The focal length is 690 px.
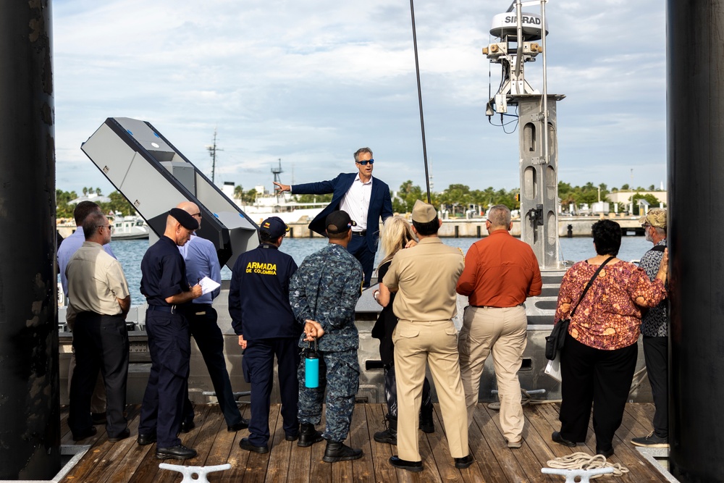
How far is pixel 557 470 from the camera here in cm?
397

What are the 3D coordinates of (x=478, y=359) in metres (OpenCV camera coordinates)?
(0.82, 0.83, 4.87)

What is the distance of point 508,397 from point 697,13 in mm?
2709

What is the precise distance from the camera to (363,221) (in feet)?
20.2

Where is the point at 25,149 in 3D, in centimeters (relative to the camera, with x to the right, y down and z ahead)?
(-193, -53, 398)

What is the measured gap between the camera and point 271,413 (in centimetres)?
569

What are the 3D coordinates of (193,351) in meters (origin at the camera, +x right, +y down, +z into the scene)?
(-1.54, 1.01, 6.36)

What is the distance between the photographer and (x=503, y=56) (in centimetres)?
1417

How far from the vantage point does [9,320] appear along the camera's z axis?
396 cm

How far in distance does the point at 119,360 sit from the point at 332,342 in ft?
5.44

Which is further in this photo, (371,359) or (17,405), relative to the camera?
(371,359)

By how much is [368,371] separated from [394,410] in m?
1.59

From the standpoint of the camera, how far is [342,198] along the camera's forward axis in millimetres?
6141

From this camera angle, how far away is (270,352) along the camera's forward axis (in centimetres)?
476

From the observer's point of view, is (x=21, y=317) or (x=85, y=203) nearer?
(x=21, y=317)

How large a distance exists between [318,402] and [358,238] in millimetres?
1817

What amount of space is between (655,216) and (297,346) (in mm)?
2824

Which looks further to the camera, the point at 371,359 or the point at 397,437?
the point at 371,359

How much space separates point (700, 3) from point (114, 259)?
4145mm

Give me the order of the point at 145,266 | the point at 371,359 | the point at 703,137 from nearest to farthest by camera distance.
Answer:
1. the point at 703,137
2. the point at 145,266
3. the point at 371,359

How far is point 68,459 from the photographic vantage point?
480 centimetres

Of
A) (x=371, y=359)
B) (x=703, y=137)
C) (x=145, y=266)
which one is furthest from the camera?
(x=371, y=359)

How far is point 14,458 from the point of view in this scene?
400 cm
